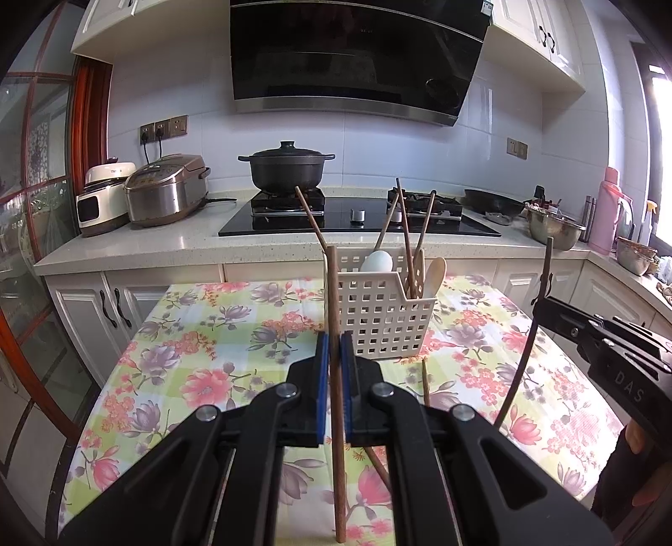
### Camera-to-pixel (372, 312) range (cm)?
Approximately 32.2 centimetres

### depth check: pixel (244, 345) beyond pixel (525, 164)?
No

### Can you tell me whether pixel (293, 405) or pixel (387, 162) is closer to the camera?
Pixel (293, 405)

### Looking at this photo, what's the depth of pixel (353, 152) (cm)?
Approximately 101.1 centimetres

